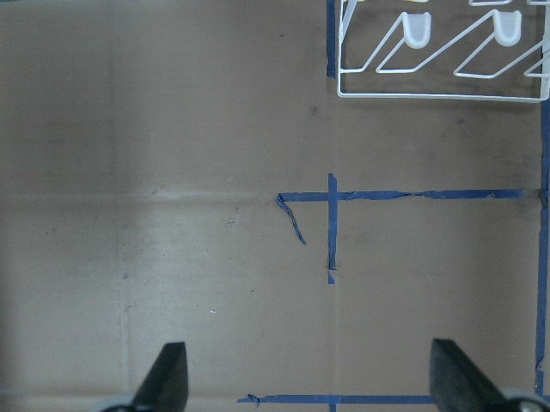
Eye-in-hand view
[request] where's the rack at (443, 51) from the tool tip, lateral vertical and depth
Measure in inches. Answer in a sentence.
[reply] The rack at (443, 51) is 6.8 inches to the right, 7.7 inches up and 12.1 inches forward.
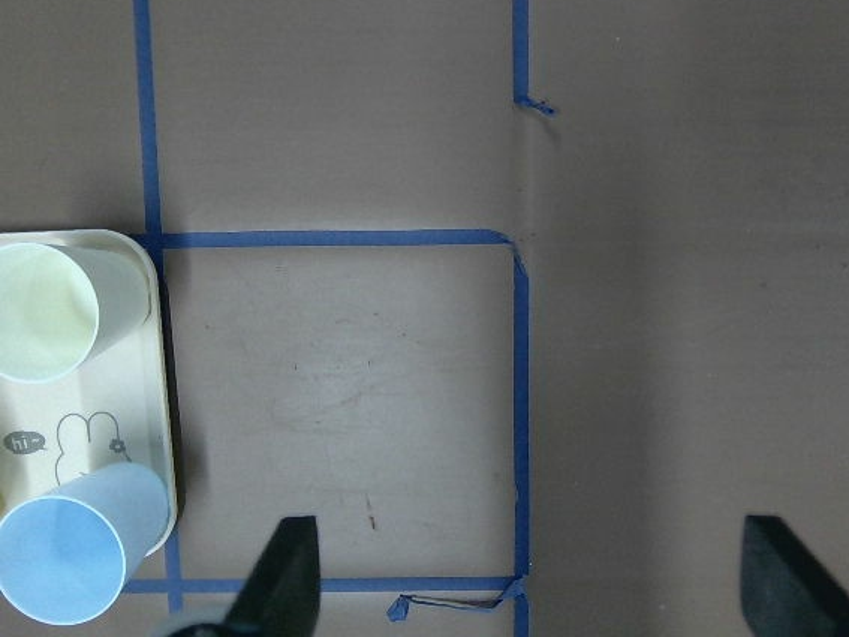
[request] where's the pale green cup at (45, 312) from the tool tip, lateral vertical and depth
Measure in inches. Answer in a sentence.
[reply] The pale green cup at (45, 312) is 12.0 inches to the left, 0.1 inches up and 11.7 inches forward.
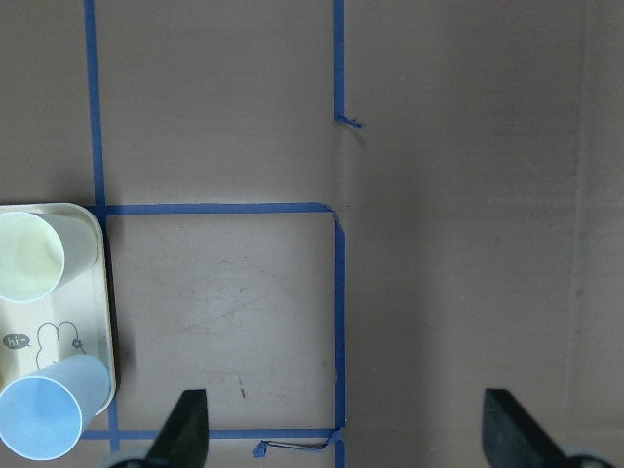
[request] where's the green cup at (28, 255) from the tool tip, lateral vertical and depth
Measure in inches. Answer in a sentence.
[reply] The green cup at (28, 255) is 12.0 inches to the left, 0.1 inches up and 11.7 inches forward.
